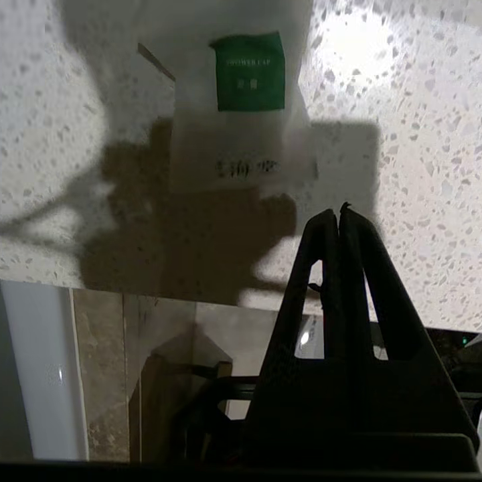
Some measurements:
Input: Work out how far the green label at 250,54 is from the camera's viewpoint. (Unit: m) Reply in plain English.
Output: The depth of the green label at 250,54 is 0.157 metres.
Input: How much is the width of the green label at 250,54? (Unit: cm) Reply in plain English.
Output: Measured across, the green label at 250,54 comes to 2.6 centimetres.
